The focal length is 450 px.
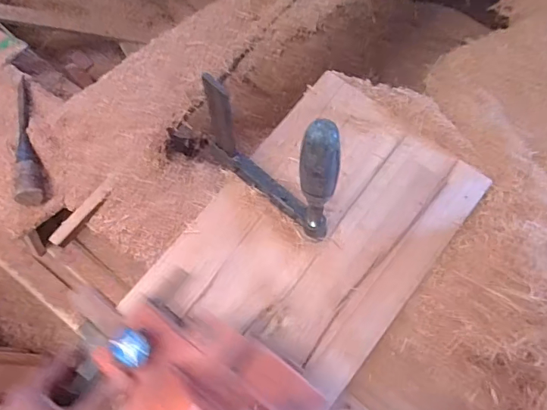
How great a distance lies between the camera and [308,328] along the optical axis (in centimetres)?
48.9

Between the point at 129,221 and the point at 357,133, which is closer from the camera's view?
the point at 357,133

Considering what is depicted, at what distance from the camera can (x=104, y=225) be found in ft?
2.281

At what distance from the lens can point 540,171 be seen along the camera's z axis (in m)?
0.568

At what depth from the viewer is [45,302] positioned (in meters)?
1.380

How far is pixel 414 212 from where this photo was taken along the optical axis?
526 mm

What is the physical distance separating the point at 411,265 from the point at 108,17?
1263 mm

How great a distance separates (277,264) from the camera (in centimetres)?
51.0

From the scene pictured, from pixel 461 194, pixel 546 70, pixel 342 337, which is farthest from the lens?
pixel 546 70

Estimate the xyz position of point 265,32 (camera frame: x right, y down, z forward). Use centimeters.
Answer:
(-1.4, -30.0, 78.0)

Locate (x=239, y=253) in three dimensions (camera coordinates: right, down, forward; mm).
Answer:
(-40, 56, 516)

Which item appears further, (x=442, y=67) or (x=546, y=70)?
(x=442, y=67)

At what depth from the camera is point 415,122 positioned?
22.45 inches

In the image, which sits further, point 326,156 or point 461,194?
point 461,194

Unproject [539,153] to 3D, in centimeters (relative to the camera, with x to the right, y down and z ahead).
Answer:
(35.8, -7.0, 60.5)

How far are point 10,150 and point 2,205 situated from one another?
97 millimetres

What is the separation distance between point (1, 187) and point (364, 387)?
619mm

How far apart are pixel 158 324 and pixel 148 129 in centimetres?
37.3

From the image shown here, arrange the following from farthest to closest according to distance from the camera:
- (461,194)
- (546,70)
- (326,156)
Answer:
(546,70), (461,194), (326,156)

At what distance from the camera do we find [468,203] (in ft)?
1.768

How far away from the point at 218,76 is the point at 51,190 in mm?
327

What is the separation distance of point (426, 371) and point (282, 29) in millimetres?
596

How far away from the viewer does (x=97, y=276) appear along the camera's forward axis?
1.408 m
